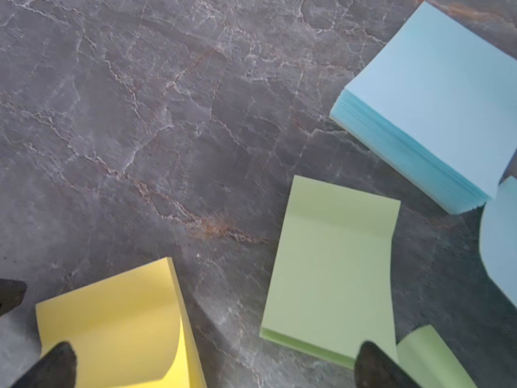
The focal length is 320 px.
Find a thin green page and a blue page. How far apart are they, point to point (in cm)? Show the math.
Thin green page: at (327, 311), depth: about 13.4 cm
Blue page: at (441, 84), depth: about 16.2 cm
Gap in the image plane: about 11.9 cm
Depth gap = 16.2 - 13.4 = 2.8 cm
Straight-line distance = sqrt(gap in the image plane^2 + depth gap^2) = sqrt(11.9^2 + 2.8^2) = 12.2 cm
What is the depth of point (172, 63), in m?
0.198
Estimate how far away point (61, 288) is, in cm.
18.1
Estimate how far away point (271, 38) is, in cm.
19.2
